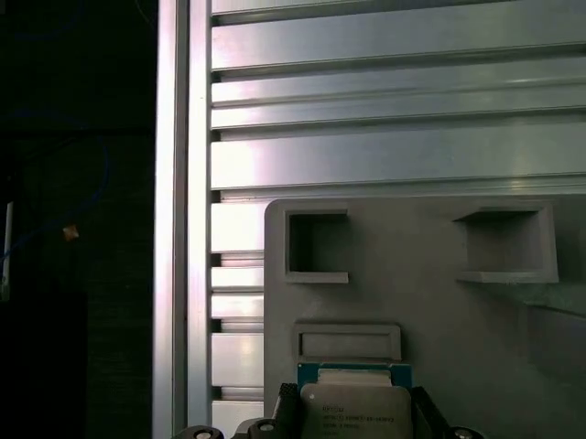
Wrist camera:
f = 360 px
1. How far off is the spot at (306, 54) from whoever took this picture? Use cm. Answer in a sentence.
Along the camera's viewing axis, the spot at (306, 54) is 22.3 cm out.
2. Tell me the distance between the spot at (171, 34) and the spot at (341, 207). Use cm. Answer in a sentence.
Measured in 3D, the distance from the spot at (171, 34) to the spot at (341, 207) is 15.6 cm.
3. Let me check the distance from the spot at (405, 58) to the spot at (103, 102). Use cm. Answer in a sentence.
The real-world distance between the spot at (405, 58) and the spot at (103, 102) is approximately 129.1 cm.
4. does the camera sit more than 10 cm from the spot at (171, 34)
Answer yes or no.
Yes.
5. I'd like the distance from the camera to the spot at (103, 102). Use cm. Tell me briefly.
The scene depth at the spot at (103, 102) is 124.0 cm.
